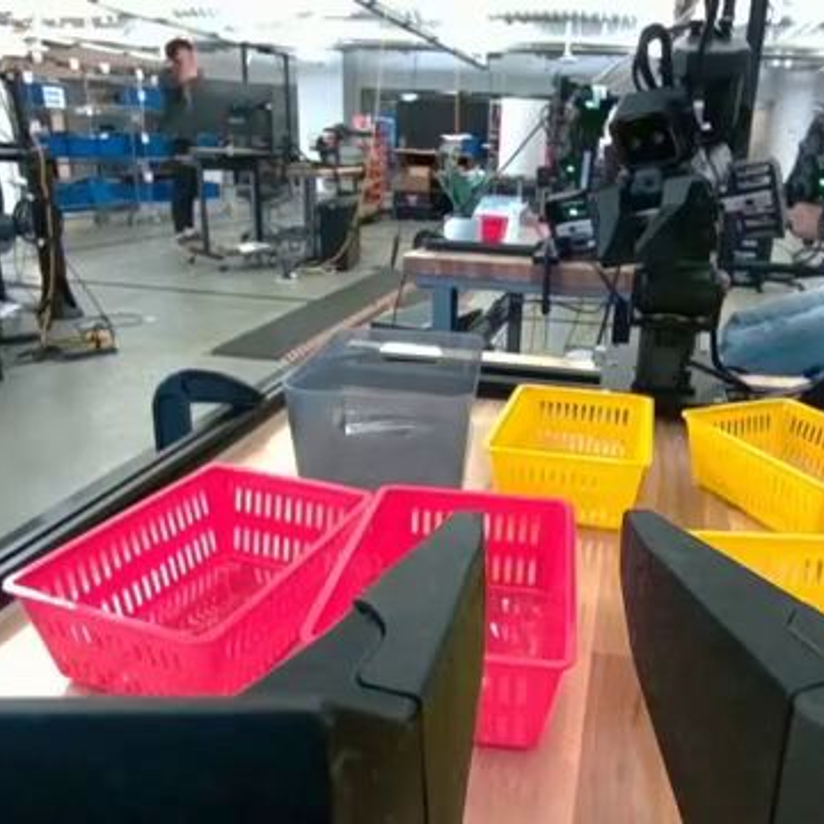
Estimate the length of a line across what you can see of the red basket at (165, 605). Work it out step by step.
Physical size ≈ 17.5 cm
Edge pixels: (63, 669), (366, 494)
Apparent size = sqrt((366 - 63)^2 + (669 - 494)^2) = 350 px
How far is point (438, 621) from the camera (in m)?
0.070
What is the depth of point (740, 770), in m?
0.069
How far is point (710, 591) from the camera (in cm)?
7.9
